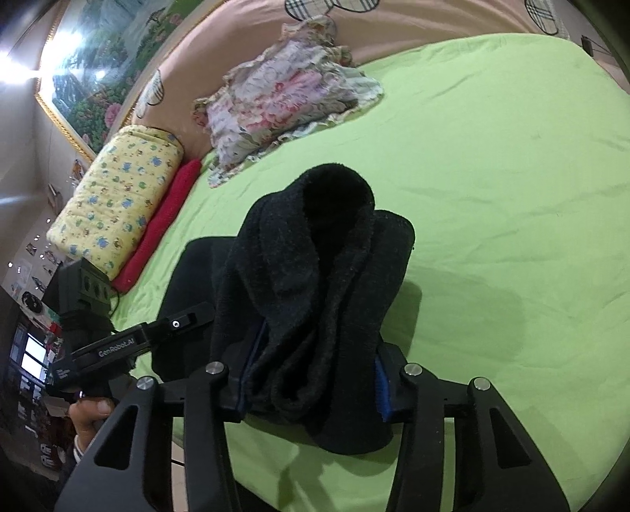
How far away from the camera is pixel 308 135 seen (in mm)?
429

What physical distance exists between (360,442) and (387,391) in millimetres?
36

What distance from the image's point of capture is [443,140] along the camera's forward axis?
0.743ft

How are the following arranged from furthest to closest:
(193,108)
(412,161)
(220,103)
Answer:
(193,108), (220,103), (412,161)

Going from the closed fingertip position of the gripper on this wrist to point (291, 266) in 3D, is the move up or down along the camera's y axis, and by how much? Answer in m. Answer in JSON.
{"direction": "up", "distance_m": 0.034}

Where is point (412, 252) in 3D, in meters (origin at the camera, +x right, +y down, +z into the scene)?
(0.076, -0.005, 0.173)

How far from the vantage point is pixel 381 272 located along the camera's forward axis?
0.332 ft

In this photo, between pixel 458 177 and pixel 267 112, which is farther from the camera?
pixel 267 112

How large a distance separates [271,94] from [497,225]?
48.2 cm

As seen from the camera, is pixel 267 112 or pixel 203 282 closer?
pixel 203 282

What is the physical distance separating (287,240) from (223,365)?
0.05 metres

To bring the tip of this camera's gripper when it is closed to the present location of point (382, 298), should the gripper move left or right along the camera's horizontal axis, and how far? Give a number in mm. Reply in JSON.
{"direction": "right", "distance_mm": 28}

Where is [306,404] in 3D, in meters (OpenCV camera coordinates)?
(-0.002, 0.055, 0.080)

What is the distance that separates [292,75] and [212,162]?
1.120 feet

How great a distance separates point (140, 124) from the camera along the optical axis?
1.930 ft

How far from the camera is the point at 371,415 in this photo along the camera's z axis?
0.08m

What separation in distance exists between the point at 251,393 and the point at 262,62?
595 mm

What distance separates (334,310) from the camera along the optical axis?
3.61 inches

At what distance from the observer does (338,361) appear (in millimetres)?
88

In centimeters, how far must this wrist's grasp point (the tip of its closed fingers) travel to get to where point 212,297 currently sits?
11.7

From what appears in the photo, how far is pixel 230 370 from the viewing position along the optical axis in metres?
0.08

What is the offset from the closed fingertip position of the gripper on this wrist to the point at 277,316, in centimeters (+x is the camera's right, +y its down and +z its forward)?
(-1.6, -1.3, -3.4)

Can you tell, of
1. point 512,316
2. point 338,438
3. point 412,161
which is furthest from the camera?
point 412,161

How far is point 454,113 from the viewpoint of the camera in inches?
9.37

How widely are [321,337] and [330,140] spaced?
37.5 cm

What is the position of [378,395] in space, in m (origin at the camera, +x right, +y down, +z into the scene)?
(0.024, 0.049, 0.076)
